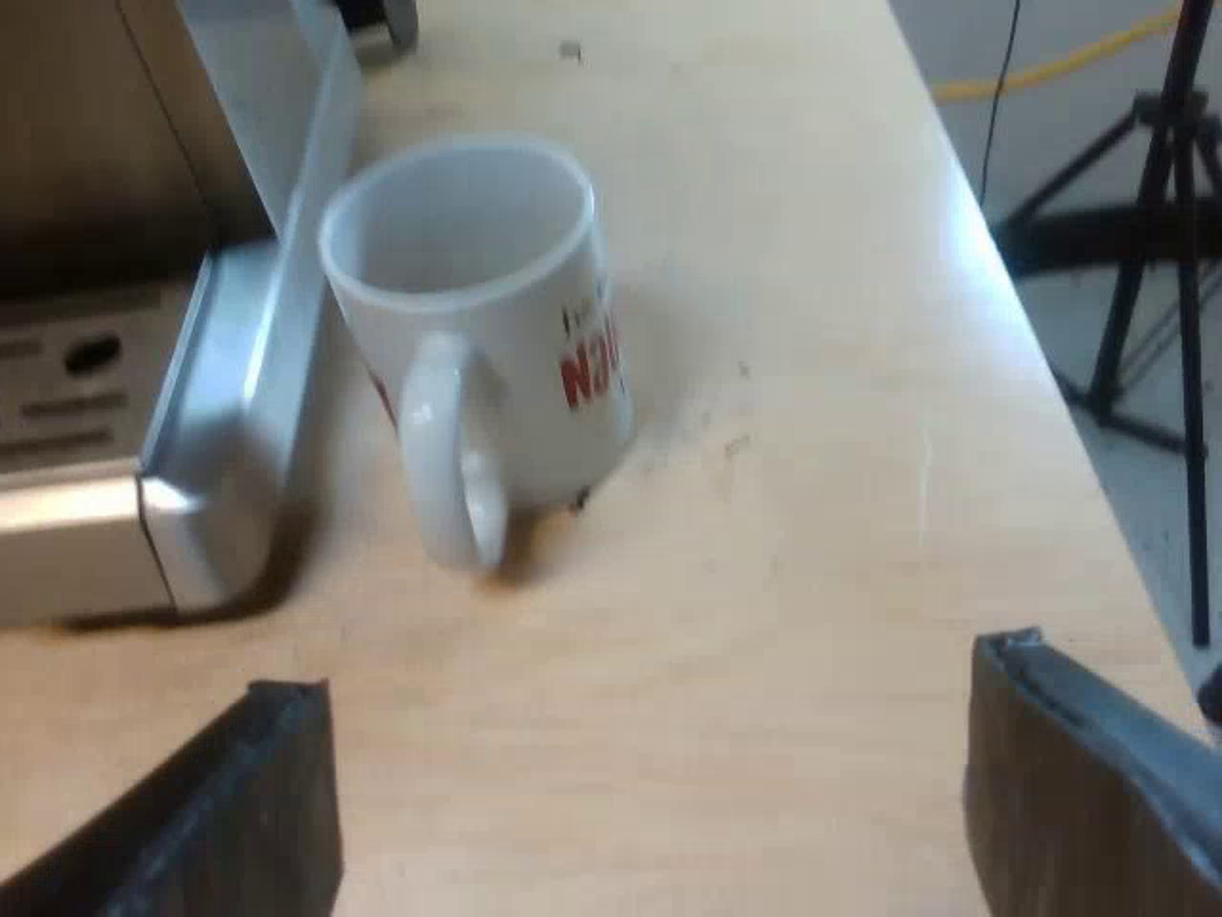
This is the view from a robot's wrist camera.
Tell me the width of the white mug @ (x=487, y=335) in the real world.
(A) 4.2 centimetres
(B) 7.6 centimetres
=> (B)
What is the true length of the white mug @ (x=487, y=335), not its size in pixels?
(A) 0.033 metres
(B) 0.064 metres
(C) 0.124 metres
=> (C)
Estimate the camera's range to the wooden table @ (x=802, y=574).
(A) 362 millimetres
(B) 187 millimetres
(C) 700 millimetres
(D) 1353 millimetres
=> (A)
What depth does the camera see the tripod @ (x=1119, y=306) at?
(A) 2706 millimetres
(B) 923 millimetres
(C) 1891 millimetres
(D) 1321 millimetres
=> (D)
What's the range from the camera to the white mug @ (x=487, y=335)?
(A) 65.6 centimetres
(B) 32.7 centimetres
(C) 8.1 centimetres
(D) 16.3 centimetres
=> (B)
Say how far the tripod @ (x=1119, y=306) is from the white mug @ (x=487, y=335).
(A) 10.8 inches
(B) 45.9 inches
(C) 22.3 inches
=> (B)
